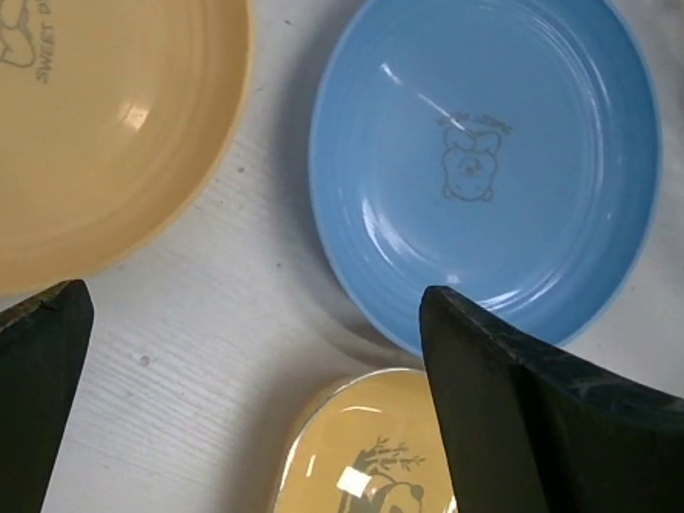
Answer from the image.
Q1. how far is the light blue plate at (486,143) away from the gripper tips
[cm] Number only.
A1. 20.2

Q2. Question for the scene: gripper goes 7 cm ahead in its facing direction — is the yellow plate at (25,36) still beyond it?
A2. yes

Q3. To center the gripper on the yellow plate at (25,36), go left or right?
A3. left

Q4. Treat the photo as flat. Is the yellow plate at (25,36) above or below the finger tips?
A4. above

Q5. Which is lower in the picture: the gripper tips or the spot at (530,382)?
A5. the spot at (530,382)

